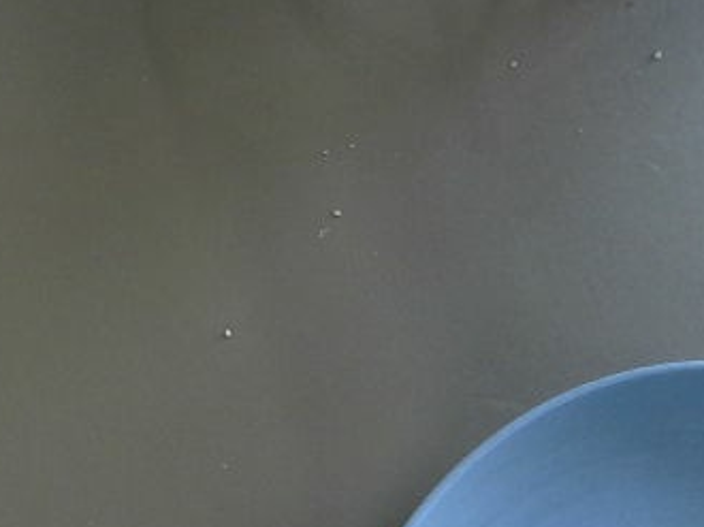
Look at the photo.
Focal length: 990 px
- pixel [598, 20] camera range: 331 mm
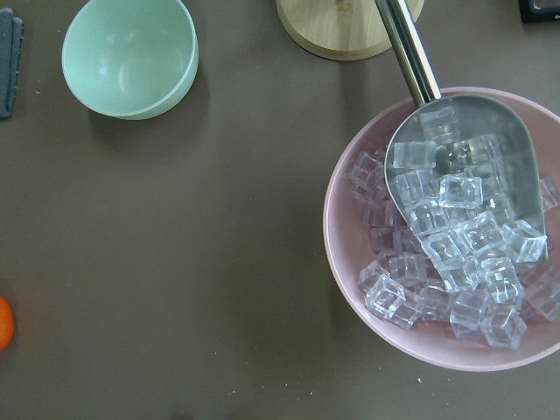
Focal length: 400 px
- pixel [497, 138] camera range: 288 mm
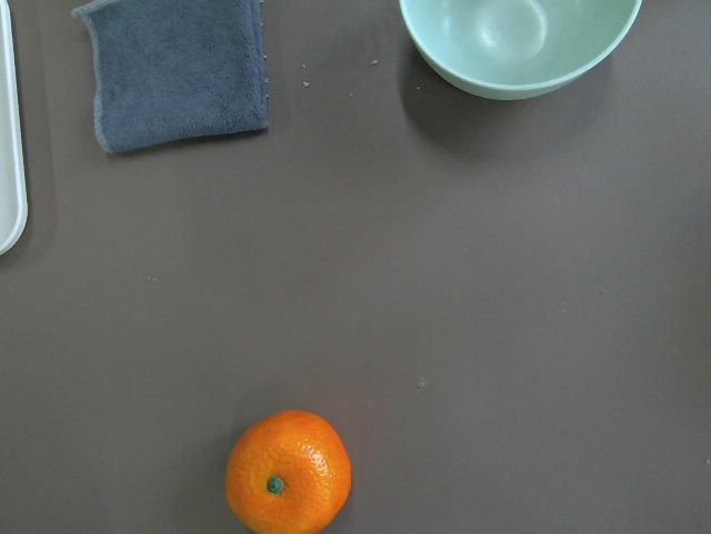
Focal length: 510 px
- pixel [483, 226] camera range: 334 mm
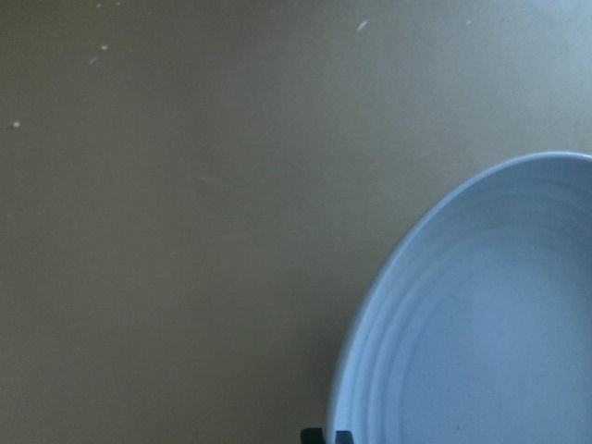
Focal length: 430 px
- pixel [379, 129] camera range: 228 mm
